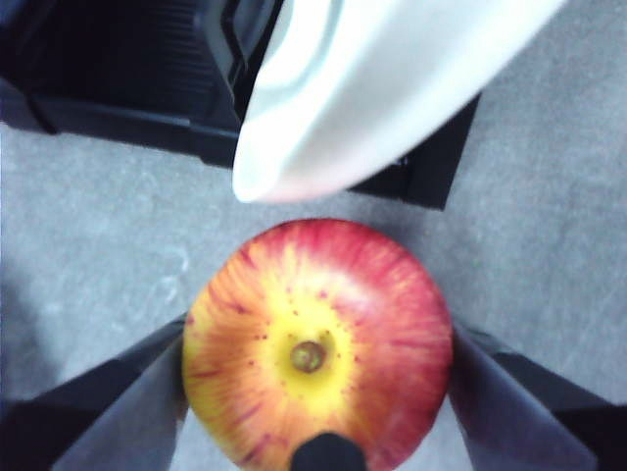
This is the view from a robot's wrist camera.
**Question:** How far is the point at <357, 142> from where the picture was taken, in centimeters?
**Answer:** 7.3 cm

**Question:** What's the depth to the beige plate at <392, 88>, in centimeters?
**Answer:** 6.3 cm

**Question:** Is the point at <146, 79> in excess of 37 cm from the lens?
**Answer:** no

**Question:** Determine whether the point at <19, 265> is positioned at a distance of less than 24 cm from the camera.
**Answer:** yes

**Question:** Depth reading at the point at <506, 320>, in centimeters?
**Answer:** 15.6 cm

**Question:** Find the depth of the point at <401, 135>. Answer in centimeters.
**Answer:** 7.1 cm

**Question:** What's the camera's distance to the point at <471, 438>, in centimeters?
**Answer:** 11.7 cm

**Question:** From where this photo was taken, how far away is the point at <245, 344>, in centimeters?
**Answer:** 10.1 cm

